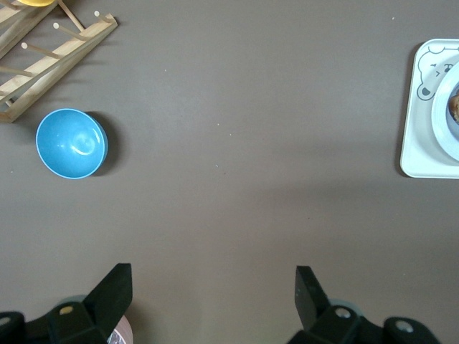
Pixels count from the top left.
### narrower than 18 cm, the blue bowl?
yep

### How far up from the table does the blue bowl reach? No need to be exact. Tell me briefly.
It's 5 cm tall.

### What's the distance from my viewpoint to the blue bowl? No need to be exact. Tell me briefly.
It's about 57 cm away.

